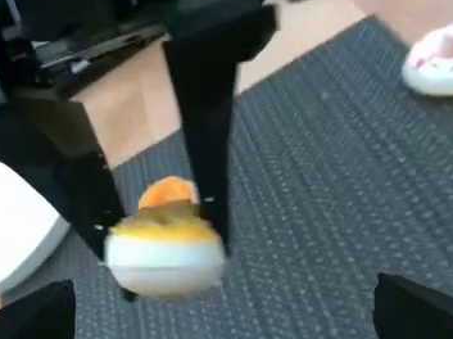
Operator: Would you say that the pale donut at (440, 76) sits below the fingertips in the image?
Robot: no
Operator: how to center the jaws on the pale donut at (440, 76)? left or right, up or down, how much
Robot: right: 5.2 inches and up: 2.0 inches
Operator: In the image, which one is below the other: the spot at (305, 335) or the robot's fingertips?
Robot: the spot at (305, 335)
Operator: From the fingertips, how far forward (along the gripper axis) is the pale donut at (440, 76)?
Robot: approx. 5.6 inches
